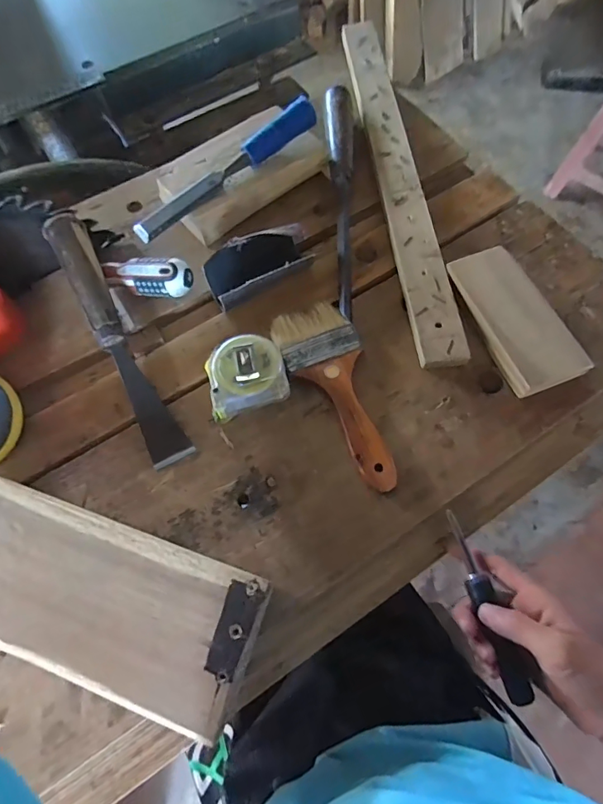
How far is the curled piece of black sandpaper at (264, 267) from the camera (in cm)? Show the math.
Edge pixels: (207, 282), (300, 230)
Actual size across the view ~ 10.3 cm
Size in pixels = sqrt((300 - 207)**2 + (282 - 230)**2) = 107 px
Focal length ~ 440 px
Distance = focal length * actual size / size in pixels = 440 * 10.3 / 107 = 42.4 cm
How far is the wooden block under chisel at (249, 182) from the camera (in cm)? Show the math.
Edge pixels: (181, 220), (315, 128)
Actual size across the view ~ 17.5 cm
Size in pixels = sqrt((315 - 181)**2 + (220 - 128)**2) = 163 px
Distance = focal length * actual size / size in pixels = 440 * 17.5 / 163 = 47.2 cm
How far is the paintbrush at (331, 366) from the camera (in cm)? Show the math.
Edge pixels: (297, 312), (393, 490)
Actual size across the view ~ 17.7 cm
Size in pixels = sqrt((393 - 297)**2 + (490 - 312)**2) = 202 px
Distance = focal length * actual size / size in pixels = 440 * 17.7 / 202 = 38.6 cm
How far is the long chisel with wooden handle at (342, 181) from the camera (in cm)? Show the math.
Edge pixels: (333, 86), (351, 321)
Actual size across the view ~ 25.0 cm
Size in pixels = sqrt((351 - 333)**2 + (321 - 86)**2) = 236 px
Distance = focal length * actual size / size in pixels = 440 * 25.0 / 236 = 46.6 cm
